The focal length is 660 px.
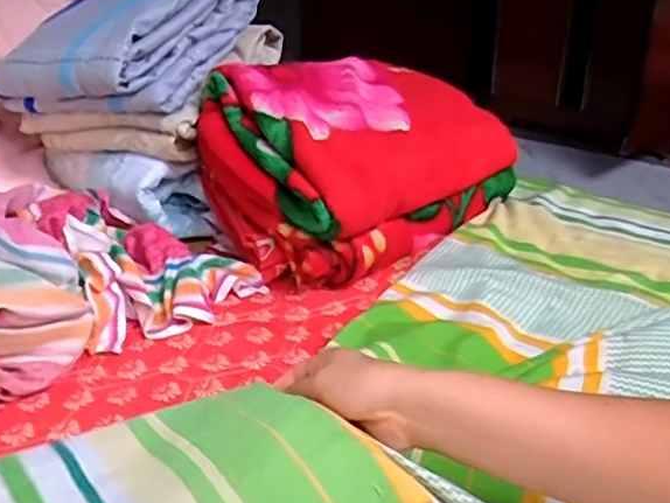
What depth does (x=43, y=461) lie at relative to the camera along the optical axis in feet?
1.24

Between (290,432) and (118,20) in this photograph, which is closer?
(290,432)

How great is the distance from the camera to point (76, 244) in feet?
2.43

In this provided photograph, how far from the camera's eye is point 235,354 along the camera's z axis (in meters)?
0.75

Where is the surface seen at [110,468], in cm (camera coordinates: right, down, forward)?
(-13.2, 12.7, 38.5)

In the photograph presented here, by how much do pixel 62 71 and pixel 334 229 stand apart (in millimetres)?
438

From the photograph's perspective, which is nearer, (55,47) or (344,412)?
(344,412)

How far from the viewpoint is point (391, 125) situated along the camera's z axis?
914mm

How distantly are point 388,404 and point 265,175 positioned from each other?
0.45 m

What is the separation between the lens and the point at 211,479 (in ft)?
1.23

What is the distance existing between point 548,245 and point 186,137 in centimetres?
51.7

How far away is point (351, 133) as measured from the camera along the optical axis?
84.3 centimetres

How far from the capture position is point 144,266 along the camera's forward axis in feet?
2.71

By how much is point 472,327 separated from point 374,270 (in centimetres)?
20.2

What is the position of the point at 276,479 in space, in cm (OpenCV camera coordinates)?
(-3.4, 13.1, 37.9)

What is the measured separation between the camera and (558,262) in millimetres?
838

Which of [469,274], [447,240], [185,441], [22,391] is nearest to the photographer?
[185,441]

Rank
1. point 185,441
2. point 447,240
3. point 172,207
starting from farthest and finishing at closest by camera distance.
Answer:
point 172,207
point 447,240
point 185,441

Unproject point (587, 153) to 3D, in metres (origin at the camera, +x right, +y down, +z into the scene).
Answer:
(0.834, -0.323, 2.169)

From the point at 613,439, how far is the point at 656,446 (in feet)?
0.08

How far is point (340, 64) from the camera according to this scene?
3.197ft

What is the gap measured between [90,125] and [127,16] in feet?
0.63

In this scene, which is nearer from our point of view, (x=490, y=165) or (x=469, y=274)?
(x=469, y=274)
